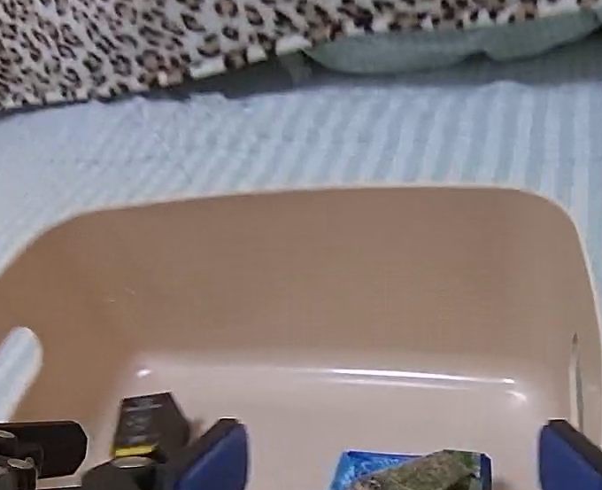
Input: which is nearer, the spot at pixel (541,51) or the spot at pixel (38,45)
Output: the spot at pixel (541,51)
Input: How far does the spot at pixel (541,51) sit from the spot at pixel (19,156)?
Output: roughly 59.5 cm
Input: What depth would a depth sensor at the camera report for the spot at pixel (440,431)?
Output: roughly 32.6 cm
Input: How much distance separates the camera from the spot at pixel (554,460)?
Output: roughly 11.2 cm
